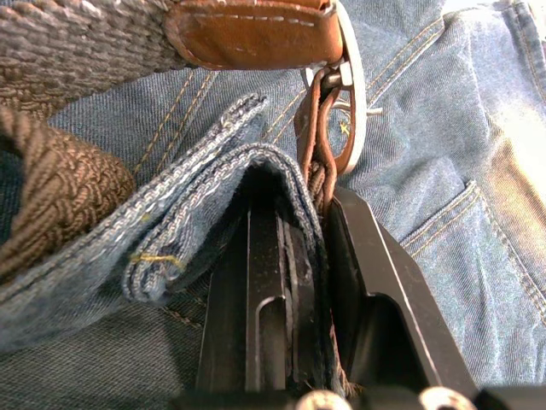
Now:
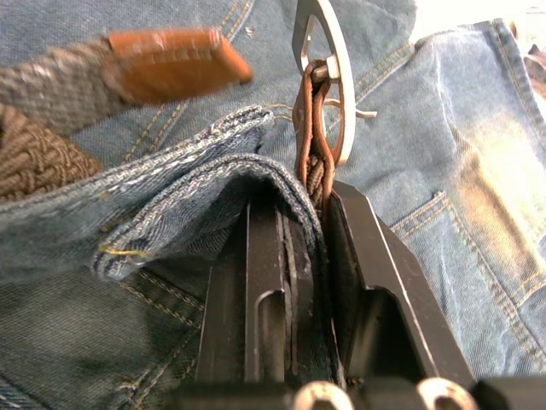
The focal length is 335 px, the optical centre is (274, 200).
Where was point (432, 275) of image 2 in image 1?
[470, 270]
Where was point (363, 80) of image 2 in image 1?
[397, 56]
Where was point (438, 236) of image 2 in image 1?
[474, 228]
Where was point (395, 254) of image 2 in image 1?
on the gripper
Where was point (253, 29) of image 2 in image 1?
out of view
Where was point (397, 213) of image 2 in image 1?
[435, 205]
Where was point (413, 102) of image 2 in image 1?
[448, 82]
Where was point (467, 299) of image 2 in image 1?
[500, 294]
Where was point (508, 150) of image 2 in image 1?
[528, 138]
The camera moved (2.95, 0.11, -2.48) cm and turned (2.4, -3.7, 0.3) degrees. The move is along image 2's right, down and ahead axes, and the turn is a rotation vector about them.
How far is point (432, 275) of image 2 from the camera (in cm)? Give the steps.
Same point in image 1: (470, 270)
Lens distortion: small
With the camera's turn undone = (470, 270) rotated by (-2.4, 3.7, -0.3) degrees = (503, 287)
Disparity in x = 503 - 432 = 71 px
Pixels from centre = 503 - 274 = 229 px
Depth = (focal length * move right - pixels from centre * move ahead) / disparity = (335 * 2.95 - 229 * (-2.48)) / 71 = (988.25 - (-567.92)) / 71 = 1556.17 / 71 = 21.9 cm
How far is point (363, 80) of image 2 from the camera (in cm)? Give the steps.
Same point in image 1: (397, 56)
Lens distortion: small
With the camera's turn undone = (397, 56) rotated by (-2.4, 3.7, -0.3) degrees = (419, 68)
Disparity in x = 419 - 363 = 56 px
Pixels from centre = 419 - 274 = 145 px
Depth = (focal length * move right - pixels from centre * move ahead) / disparity = (335 * 2.95 - 145 * (-2.48)) / 56 = (988.25 - (-359.6)) / 56 = 1347.85 / 56 = 24.1 cm
